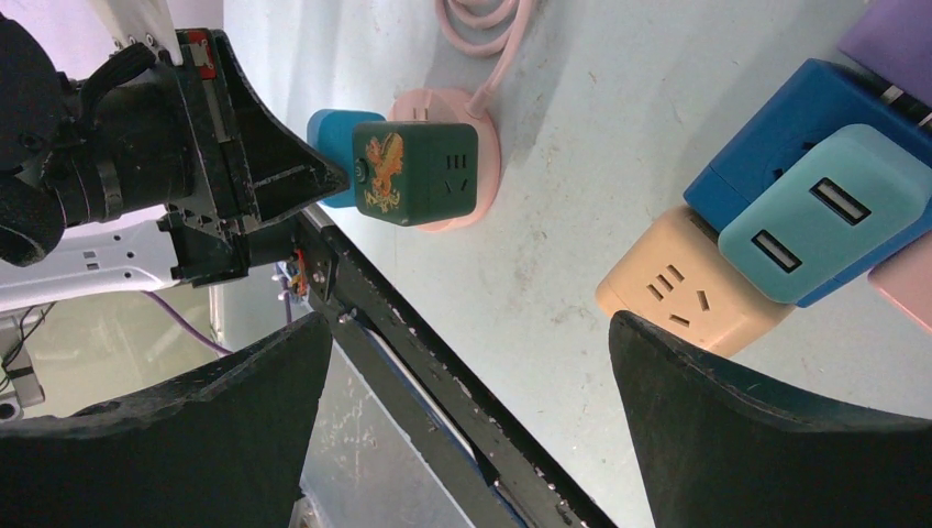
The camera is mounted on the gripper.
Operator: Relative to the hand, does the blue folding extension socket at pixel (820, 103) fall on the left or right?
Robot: Right.
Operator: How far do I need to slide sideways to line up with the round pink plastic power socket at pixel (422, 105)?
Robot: 0.03 meters to the left.
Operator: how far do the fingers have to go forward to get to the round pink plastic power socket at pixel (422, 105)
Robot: 0.21 meters.
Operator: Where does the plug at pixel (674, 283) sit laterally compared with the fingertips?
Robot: 0.08 meters to the right.
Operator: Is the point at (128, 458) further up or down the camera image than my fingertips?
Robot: Down.
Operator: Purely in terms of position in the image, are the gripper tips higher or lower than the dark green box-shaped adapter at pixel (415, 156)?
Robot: Lower.
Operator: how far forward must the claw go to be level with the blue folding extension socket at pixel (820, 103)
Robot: 0.05 meters.
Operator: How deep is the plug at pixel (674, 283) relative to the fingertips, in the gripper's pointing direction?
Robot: 0.03 meters.
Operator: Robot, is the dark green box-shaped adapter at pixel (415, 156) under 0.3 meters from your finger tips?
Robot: Yes.
